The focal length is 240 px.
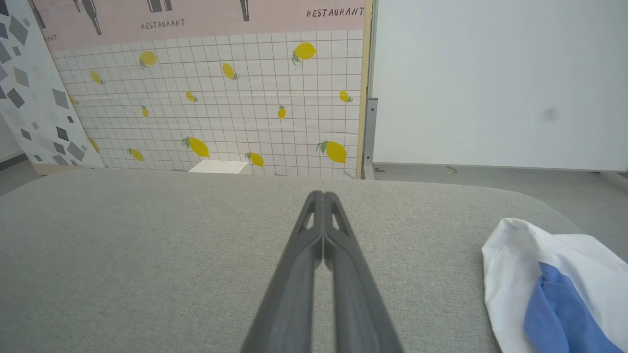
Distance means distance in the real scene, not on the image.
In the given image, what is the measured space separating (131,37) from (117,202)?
0.786 m

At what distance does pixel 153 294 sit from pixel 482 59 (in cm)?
114.8

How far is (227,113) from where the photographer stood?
950 mm

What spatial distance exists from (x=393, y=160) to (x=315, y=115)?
457mm

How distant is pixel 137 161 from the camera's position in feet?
3.792

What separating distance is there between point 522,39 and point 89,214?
1.310m

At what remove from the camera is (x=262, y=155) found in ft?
3.326

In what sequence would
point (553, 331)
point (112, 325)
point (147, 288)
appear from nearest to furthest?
point (553, 331)
point (112, 325)
point (147, 288)

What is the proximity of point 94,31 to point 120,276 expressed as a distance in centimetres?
108.3

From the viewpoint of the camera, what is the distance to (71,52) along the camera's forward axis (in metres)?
0.928

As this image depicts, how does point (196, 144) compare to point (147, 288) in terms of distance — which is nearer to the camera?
point (147, 288)

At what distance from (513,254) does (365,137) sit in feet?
2.701

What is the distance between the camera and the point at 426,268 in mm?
264

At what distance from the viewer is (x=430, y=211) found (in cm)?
35.6

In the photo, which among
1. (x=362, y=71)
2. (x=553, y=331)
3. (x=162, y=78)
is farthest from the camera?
(x=162, y=78)

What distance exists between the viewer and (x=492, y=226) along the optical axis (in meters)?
0.326

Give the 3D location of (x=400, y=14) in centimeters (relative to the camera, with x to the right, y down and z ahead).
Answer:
(30.8, -57.4, 85.1)

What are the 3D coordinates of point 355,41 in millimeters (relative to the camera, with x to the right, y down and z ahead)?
(131, -421, 755)

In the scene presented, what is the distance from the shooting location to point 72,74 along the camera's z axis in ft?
3.209

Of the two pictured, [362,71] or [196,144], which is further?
[196,144]

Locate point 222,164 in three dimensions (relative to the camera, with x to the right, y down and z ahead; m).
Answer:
(-0.394, -0.046, 1.037)

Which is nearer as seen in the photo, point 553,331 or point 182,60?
point 553,331

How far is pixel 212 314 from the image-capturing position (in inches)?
8.86
